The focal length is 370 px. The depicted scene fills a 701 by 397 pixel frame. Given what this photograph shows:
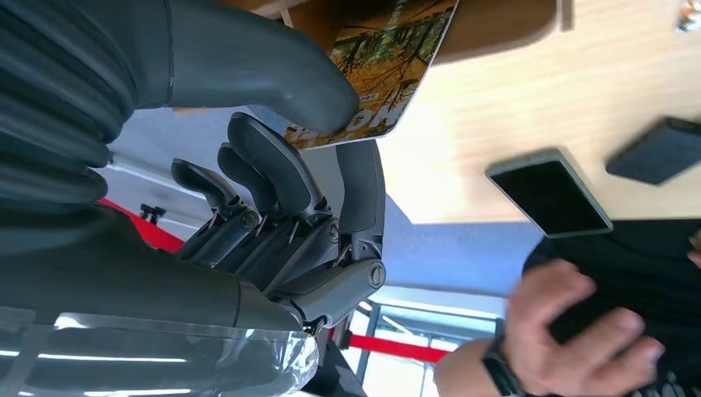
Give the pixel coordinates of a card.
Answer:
(388, 58)

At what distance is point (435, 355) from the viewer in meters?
0.954
